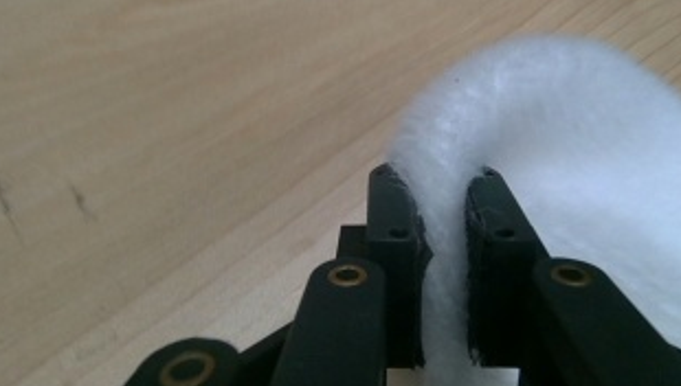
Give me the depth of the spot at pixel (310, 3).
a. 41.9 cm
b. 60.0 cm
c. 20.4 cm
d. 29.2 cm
c
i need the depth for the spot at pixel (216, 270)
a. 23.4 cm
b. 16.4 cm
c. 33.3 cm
b
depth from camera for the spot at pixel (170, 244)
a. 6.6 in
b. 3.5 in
a
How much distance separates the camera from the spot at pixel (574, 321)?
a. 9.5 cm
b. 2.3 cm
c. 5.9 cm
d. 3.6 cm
c
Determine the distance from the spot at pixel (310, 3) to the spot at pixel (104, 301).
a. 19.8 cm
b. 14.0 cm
b
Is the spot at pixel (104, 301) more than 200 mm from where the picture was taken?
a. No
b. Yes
a
